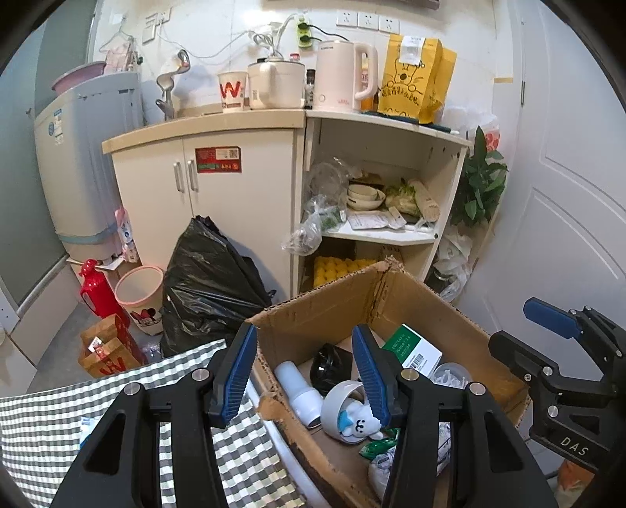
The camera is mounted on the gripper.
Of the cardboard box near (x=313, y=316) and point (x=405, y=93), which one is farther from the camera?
point (x=405, y=93)
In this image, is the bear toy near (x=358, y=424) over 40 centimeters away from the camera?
no
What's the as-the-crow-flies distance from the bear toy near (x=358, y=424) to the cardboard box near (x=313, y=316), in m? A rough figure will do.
around 0.15 meters
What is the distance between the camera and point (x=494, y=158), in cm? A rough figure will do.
around 59 centimeters
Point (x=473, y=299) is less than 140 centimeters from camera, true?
yes
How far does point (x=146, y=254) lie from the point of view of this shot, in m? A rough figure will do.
around 0.87 meters
